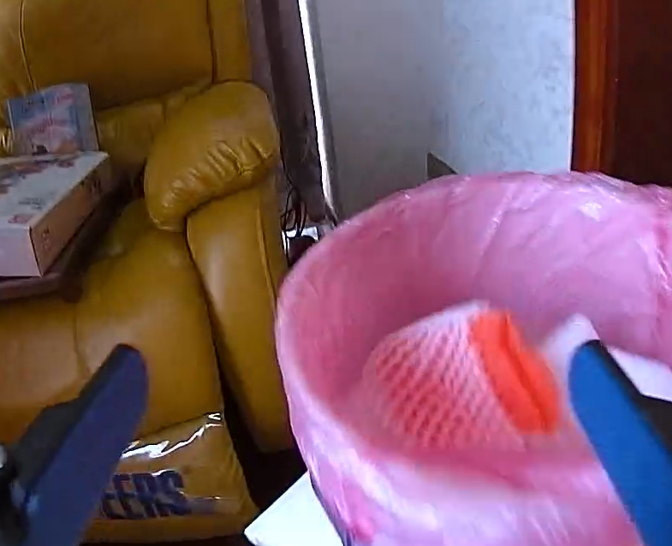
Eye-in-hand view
### Tell me how far it is between the spot at pixel (x=74, y=73) and the glossy mustard leather armchair at pixel (x=121, y=170).
(A) 6.4 cm
(B) 13.7 cm
(C) 29.2 cm
(D) 62.2 cm
C

### Measure the spot at pixel (x=662, y=163) to the spot at pixel (x=15, y=266), straight line.
(A) 52.6 cm
(B) 29.4 cm
(C) 94.3 cm
C

### How far is the spot at pixel (x=580, y=281) away from the spot at pixel (x=222, y=226)?
(A) 31.6 cm
(B) 53.7 cm
(C) 91.2 cm
(D) 155.1 cm
B

### please estimate depth for the glossy mustard leather armchair at pixel (x=121, y=170)
(A) 61.2 cm
(B) 34.6 cm
(C) 19.5 cm
(D) 108.5 cm
D

### depth of the spot at pixel (x=15, y=266)
(A) 36.8 cm
(B) 64.3 cm
(C) 112.4 cm
B

### If I'm looking through this camera, how far away is the spot at pixel (x=351, y=528)?
(A) 33.7 cm
(B) 17.4 cm
B

